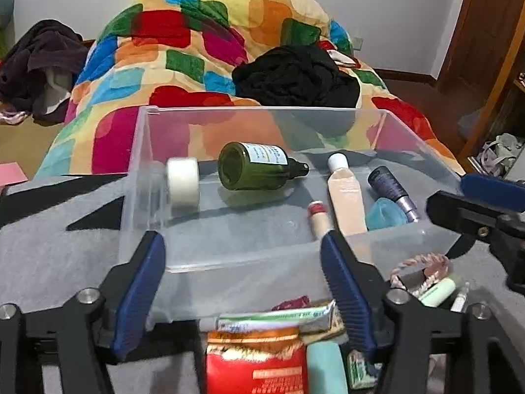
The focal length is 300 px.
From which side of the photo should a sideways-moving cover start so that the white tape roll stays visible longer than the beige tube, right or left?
right

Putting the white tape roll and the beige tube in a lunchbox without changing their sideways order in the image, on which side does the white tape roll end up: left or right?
left

